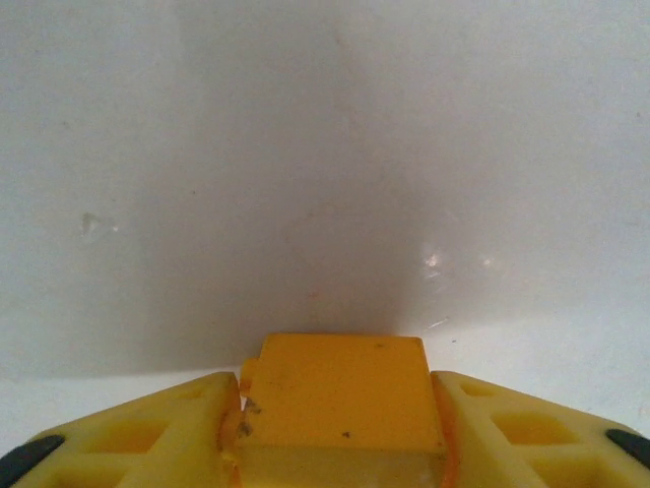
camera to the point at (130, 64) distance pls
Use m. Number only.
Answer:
0.070
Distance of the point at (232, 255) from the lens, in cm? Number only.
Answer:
8.9
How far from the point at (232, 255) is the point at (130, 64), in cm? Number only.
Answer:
4.2
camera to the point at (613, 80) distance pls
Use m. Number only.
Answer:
0.084
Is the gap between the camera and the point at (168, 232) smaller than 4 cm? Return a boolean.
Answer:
False
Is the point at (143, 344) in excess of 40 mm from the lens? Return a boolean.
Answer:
True
